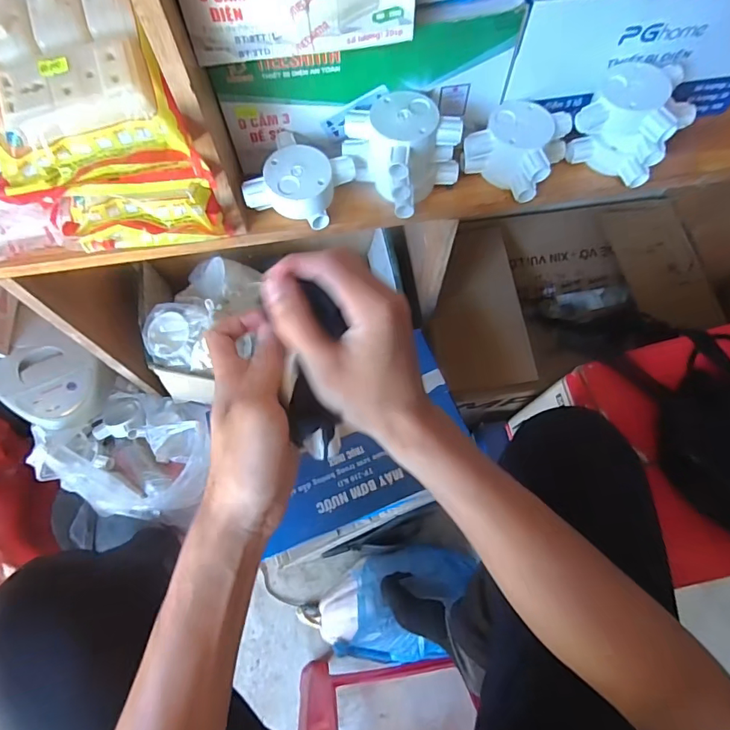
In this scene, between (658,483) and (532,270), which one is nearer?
(658,483)

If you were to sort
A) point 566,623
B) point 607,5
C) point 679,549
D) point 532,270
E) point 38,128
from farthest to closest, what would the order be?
point 532,270
point 679,549
point 607,5
point 38,128
point 566,623

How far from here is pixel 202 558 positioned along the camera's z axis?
10.58 inches

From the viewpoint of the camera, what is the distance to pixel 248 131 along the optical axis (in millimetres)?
462

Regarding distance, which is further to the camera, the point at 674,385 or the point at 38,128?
the point at 674,385

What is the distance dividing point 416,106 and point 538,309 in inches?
21.23

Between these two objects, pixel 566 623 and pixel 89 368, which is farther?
pixel 89 368

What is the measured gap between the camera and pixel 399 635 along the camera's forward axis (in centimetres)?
79.1

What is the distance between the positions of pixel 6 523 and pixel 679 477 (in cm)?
95.0

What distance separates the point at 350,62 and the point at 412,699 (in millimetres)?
1018

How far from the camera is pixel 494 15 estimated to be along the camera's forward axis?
39.4cm

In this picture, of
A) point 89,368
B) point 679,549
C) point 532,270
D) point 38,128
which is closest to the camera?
point 38,128

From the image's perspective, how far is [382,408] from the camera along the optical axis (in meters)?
0.298

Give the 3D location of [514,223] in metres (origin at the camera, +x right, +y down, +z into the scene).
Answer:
(0.266, -0.251, 0.827)

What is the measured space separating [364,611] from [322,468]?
0.345m

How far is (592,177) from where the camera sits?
1.696 feet

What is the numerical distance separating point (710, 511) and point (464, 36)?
0.500m

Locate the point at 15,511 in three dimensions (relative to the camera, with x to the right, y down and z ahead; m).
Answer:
(-0.579, 0.243, 0.769)

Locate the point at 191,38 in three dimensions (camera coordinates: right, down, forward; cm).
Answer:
(-12.9, -24.4, 34.7)

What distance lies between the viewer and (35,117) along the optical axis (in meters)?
0.328

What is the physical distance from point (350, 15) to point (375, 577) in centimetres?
80.1

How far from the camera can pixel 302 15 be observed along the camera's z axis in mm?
339

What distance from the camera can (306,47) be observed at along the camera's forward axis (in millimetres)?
364
